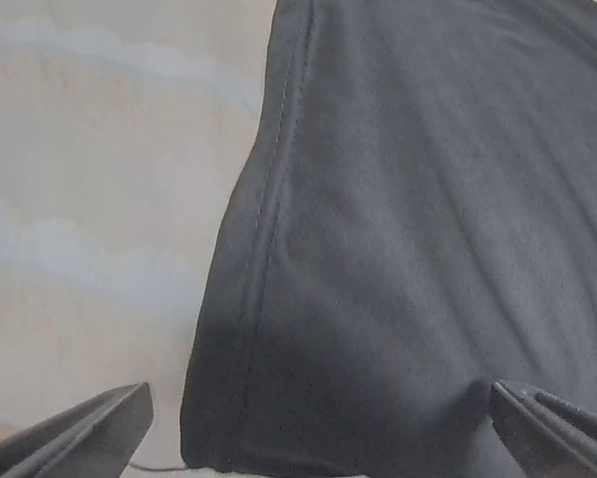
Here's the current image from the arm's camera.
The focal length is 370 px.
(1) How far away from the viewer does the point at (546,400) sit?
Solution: Its depth is about 7.5 centimeters.
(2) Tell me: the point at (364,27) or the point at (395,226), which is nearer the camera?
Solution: The point at (395,226), by the look of it.
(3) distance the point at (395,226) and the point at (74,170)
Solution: It comes to 10.2 centimeters.
